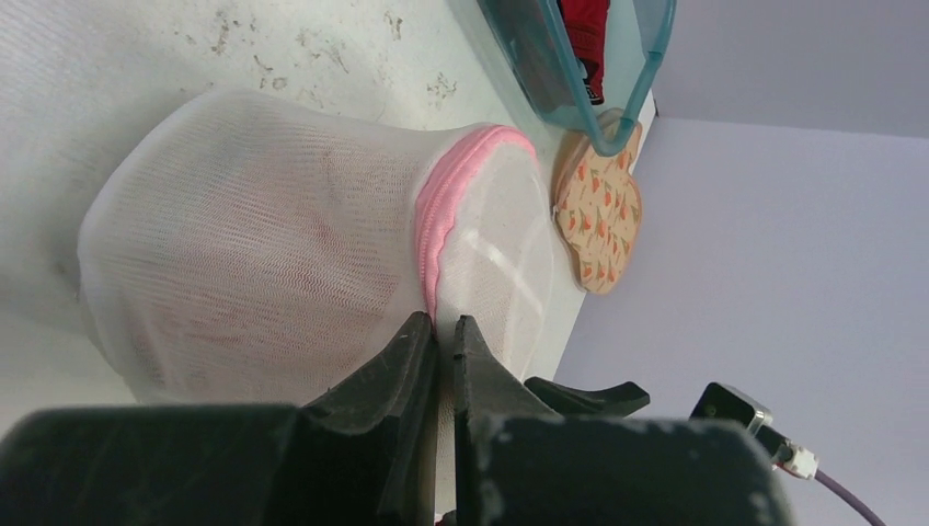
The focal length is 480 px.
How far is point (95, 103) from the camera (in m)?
0.21
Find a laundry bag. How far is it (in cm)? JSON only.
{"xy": [288, 225], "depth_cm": 17.8}
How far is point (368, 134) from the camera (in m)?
0.18
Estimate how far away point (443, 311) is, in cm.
13.7
